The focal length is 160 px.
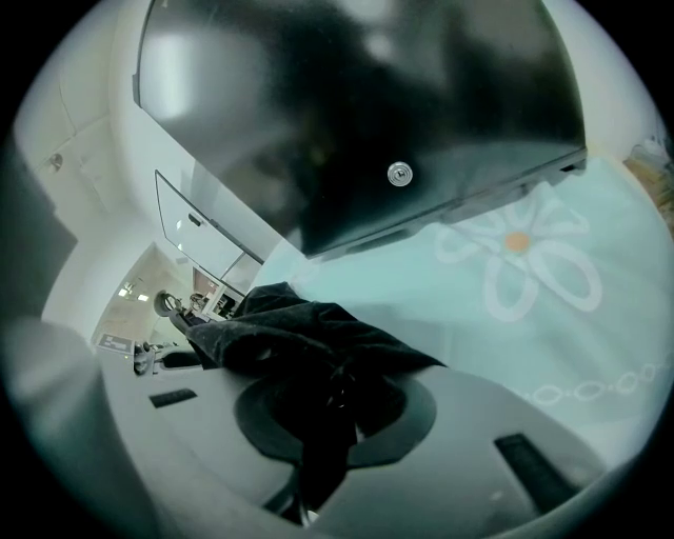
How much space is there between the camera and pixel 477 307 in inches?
3.52

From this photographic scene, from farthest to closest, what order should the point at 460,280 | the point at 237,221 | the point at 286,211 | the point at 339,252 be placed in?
the point at 237,221, the point at 339,252, the point at 286,211, the point at 460,280

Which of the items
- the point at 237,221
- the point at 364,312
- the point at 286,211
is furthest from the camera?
the point at 237,221

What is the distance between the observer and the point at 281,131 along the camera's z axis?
4.49 inches

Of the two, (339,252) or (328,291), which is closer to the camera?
(328,291)

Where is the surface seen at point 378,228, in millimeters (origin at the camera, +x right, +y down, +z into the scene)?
(45, -44, 175)

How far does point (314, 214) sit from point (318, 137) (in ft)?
0.292

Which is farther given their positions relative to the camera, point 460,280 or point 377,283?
point 377,283

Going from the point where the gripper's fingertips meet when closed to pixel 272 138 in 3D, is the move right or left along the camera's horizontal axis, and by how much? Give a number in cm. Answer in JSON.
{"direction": "left", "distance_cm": 5.7}

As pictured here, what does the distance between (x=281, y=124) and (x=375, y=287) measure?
0.187 m

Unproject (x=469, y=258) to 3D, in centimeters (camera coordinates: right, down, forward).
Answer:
(11.0, -0.8, 11.2)

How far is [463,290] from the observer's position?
10.4cm

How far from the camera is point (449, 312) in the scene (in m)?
0.104

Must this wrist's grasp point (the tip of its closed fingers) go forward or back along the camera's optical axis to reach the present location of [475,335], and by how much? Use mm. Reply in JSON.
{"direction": "back", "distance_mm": 25}

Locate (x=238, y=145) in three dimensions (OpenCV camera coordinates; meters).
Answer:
(-0.112, -0.136, 0.133)

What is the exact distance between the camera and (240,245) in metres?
0.959

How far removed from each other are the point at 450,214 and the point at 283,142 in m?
0.181

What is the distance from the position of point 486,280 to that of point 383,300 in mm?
92

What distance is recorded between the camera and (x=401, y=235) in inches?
7.47

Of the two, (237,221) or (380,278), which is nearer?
(380,278)

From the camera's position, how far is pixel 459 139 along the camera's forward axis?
82 millimetres

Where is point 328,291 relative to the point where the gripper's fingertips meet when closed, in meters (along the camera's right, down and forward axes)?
(-0.009, -0.018, 0.125)

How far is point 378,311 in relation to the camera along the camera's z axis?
151 millimetres

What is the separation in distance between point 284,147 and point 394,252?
0.163 metres

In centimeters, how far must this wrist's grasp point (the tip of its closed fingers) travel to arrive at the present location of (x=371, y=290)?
8.5

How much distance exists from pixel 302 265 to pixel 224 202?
4.029 feet

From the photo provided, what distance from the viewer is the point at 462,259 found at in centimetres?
11.6
